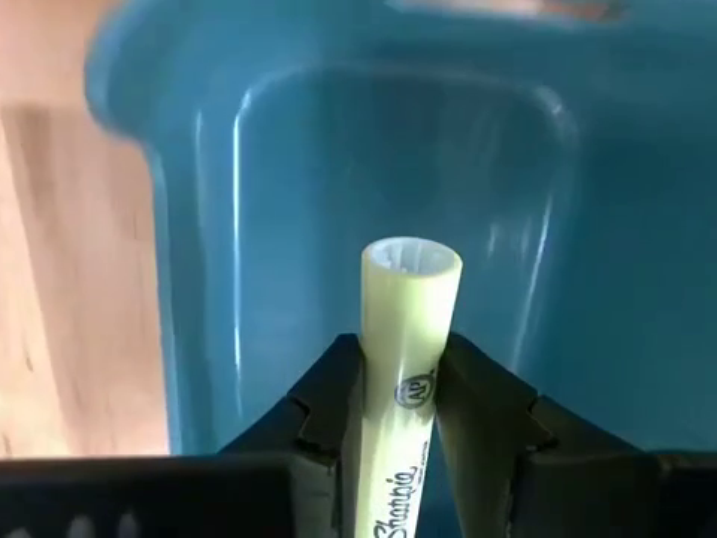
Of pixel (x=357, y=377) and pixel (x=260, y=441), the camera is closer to pixel (x=260, y=441).
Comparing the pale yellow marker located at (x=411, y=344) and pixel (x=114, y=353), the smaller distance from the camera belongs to the pale yellow marker located at (x=411, y=344).
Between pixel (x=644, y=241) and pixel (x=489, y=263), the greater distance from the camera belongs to pixel (x=489, y=263).
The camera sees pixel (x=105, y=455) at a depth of 7 in.
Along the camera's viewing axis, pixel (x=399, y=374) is 4 in out.
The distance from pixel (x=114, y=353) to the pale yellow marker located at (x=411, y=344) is 5 in.
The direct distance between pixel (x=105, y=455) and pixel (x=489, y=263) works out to 6 in.
